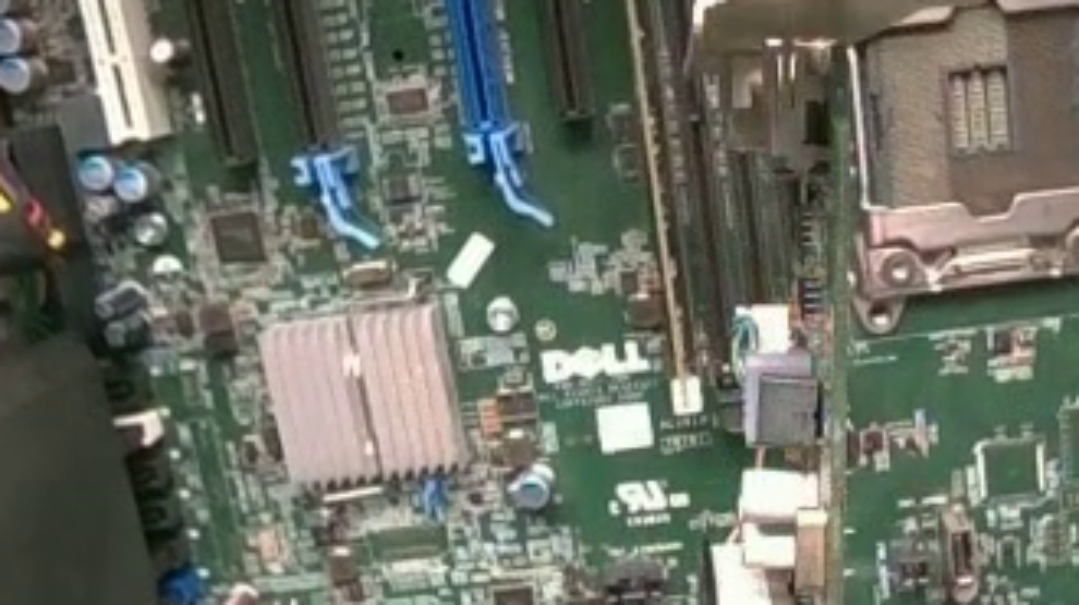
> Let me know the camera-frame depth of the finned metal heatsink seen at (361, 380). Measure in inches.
12.4 in.
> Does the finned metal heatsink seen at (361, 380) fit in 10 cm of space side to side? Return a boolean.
True
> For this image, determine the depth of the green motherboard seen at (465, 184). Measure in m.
0.312 m.
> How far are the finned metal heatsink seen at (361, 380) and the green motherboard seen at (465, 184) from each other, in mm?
54 mm.
